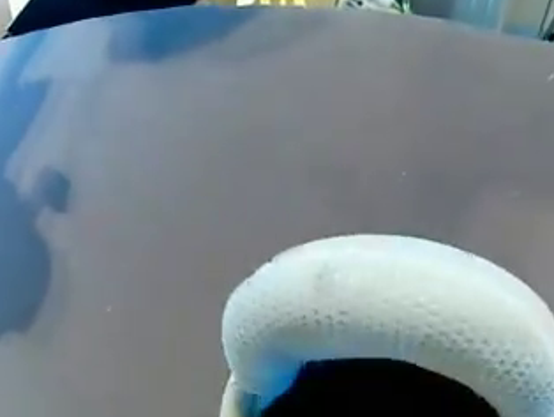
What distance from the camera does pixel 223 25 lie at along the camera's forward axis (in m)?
0.267

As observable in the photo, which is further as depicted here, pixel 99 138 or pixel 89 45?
pixel 89 45

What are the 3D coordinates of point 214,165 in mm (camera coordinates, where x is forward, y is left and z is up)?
(203, 35, 23)

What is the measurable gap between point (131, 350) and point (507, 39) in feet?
0.948

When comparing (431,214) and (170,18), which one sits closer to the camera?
(431,214)

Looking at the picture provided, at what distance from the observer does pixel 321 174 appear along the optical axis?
18.2 cm

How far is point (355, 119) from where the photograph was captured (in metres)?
0.192

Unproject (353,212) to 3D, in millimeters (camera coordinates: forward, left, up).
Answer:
(168, -35, -2)

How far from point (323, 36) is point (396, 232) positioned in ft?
0.484

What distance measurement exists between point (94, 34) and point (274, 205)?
312mm

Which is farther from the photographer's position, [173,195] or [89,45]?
[89,45]

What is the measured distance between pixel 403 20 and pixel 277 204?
0.511 feet

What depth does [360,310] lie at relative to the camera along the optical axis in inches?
2.02

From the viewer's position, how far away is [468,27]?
0.675ft

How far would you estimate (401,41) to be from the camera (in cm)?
21.2

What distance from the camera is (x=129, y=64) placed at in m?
0.279

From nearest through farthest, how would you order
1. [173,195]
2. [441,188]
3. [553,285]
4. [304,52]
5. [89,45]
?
1. [553,285]
2. [441,188]
3. [173,195]
4. [304,52]
5. [89,45]

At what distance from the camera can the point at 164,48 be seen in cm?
27.5

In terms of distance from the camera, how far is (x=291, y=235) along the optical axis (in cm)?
17.2

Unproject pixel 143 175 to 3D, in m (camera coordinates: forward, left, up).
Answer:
(0.216, 0.082, 0.019)

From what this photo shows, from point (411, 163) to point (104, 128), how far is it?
21.2cm

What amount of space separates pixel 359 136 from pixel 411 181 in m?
0.038

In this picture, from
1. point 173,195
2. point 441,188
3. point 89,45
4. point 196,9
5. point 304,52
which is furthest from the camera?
point 89,45
